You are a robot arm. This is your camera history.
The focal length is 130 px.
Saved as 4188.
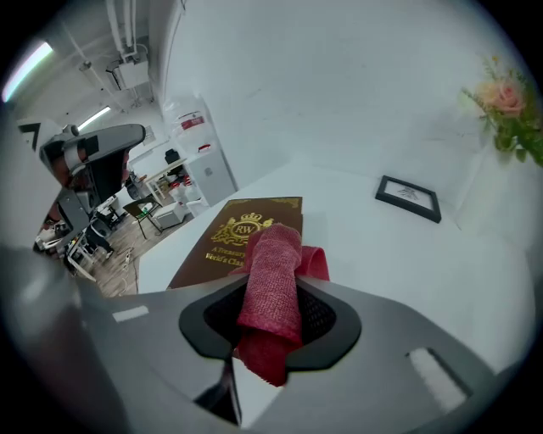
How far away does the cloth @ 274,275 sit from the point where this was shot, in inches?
3.1 inches
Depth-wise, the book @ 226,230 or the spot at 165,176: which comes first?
the book @ 226,230
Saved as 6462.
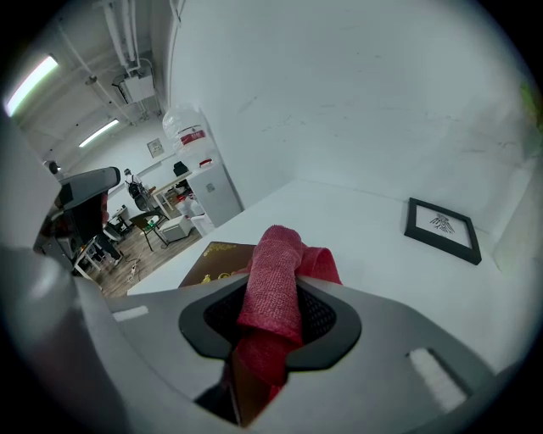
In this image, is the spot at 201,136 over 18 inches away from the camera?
yes
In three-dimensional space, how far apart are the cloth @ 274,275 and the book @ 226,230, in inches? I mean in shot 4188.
5.0 inches
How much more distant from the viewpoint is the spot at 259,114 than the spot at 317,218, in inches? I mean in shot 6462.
5.4 inches
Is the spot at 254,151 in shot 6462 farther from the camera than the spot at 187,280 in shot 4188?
yes
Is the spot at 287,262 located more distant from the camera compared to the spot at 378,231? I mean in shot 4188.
no
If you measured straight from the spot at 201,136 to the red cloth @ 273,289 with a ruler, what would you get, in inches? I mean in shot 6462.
40.8 inches
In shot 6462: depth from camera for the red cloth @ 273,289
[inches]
2.8 inches
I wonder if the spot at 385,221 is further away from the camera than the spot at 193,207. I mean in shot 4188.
no
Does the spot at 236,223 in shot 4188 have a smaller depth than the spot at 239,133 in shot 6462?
yes
